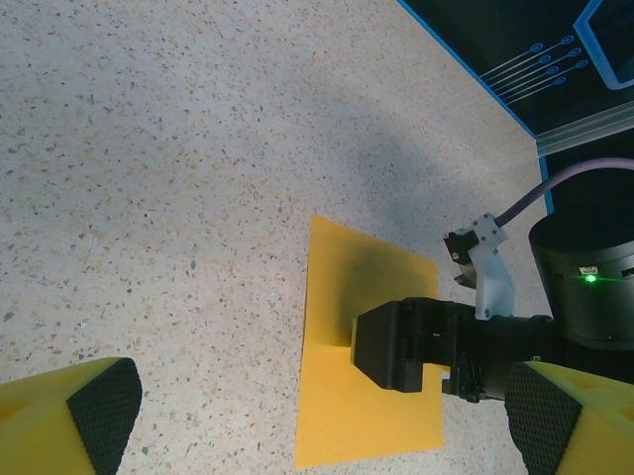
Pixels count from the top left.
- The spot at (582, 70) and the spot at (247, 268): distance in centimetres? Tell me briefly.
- roughly 72 cm
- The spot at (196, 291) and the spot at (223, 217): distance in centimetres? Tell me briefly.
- roughly 5 cm
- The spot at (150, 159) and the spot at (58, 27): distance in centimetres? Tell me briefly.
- roughly 9 cm
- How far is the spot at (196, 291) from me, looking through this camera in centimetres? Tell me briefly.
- That's 24 cm.
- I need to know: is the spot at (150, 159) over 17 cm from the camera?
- yes
